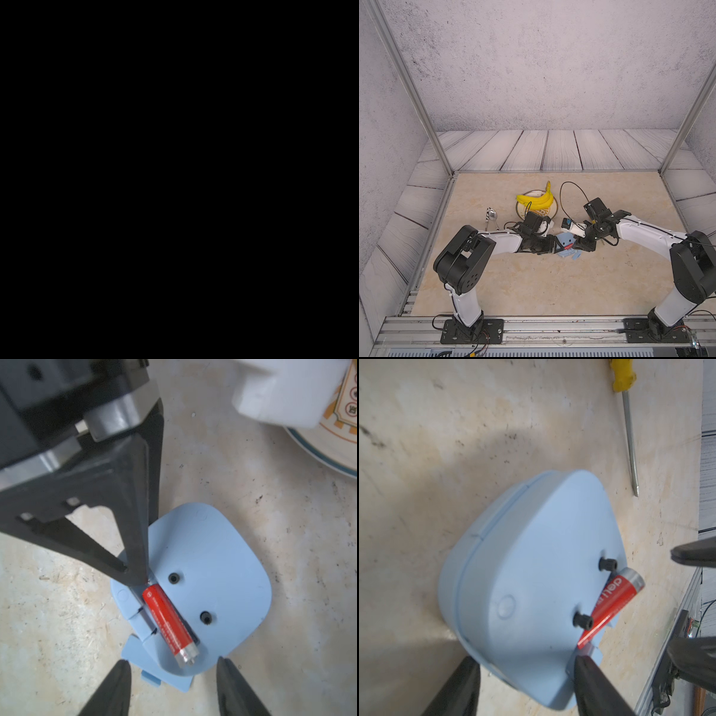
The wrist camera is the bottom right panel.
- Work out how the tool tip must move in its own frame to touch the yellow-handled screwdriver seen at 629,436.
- 9.8 centimeters right, 9.1 centimeters up and 14.1 centimeters forward to get there.
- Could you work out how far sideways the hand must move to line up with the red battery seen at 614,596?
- 4.7 centimeters right to line up with the red battery seen at 614,596.
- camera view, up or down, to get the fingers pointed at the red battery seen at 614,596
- In the picture, up.
